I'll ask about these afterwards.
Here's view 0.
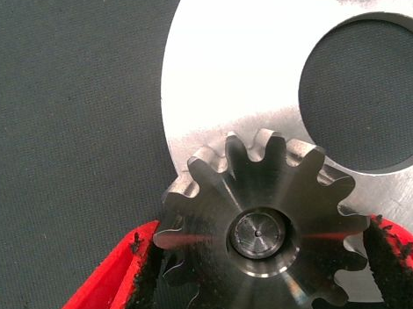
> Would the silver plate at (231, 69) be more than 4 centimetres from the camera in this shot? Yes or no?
yes
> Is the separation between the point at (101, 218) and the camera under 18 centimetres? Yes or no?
yes
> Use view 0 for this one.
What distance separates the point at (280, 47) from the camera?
about 10.0 centimetres
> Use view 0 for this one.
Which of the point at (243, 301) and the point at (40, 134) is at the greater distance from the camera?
the point at (40, 134)
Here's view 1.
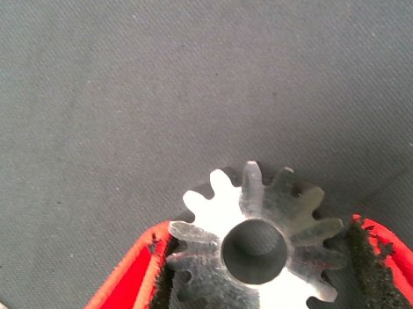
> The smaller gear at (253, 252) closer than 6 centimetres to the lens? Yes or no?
no
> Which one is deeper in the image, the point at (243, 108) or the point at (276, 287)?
the point at (243, 108)
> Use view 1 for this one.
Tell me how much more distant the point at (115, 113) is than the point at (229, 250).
about 2.1 centimetres
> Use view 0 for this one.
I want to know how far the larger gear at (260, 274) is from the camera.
about 8.1 centimetres
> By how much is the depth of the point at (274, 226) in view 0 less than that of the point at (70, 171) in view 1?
2.8 centimetres
